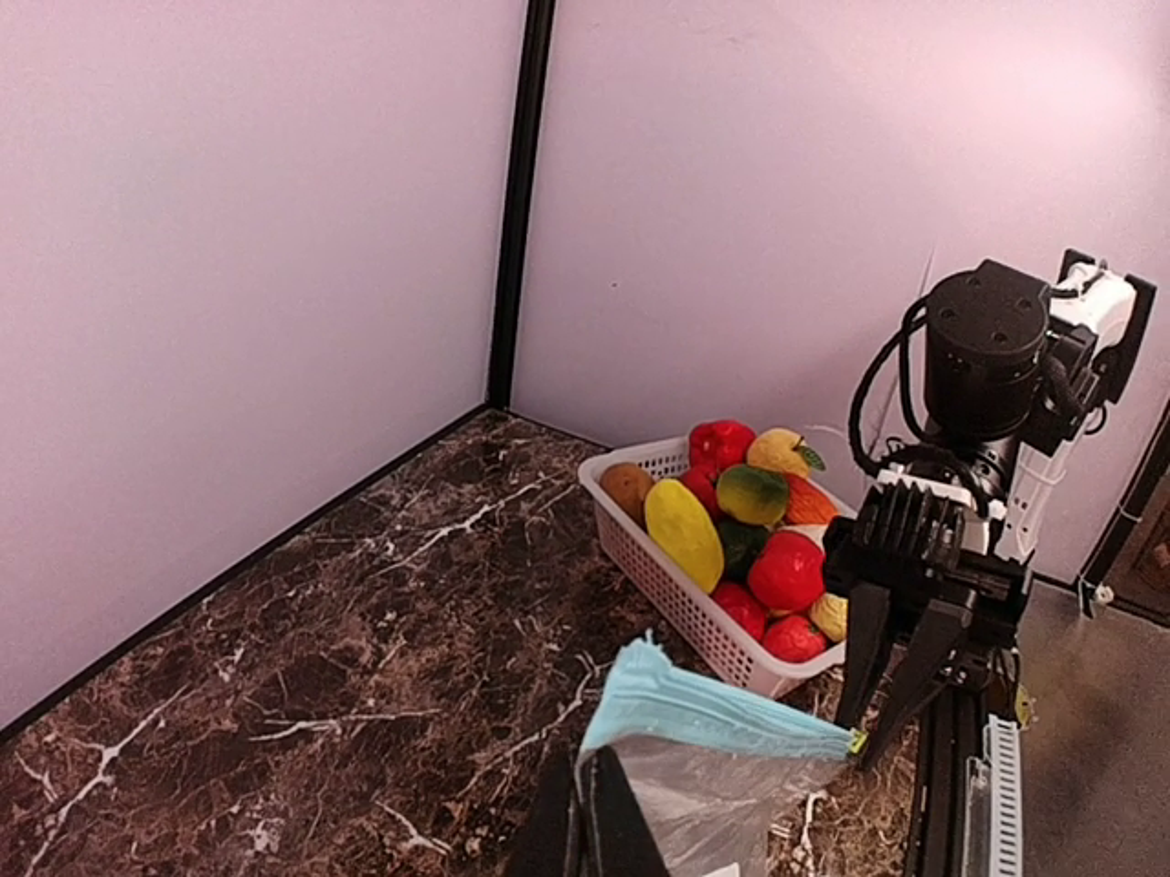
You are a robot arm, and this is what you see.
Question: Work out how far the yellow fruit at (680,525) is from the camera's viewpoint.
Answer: 573 millimeters

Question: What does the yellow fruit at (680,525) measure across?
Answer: 51 millimeters

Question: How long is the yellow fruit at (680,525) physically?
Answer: 101 millimeters

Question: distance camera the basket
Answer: 513 millimeters

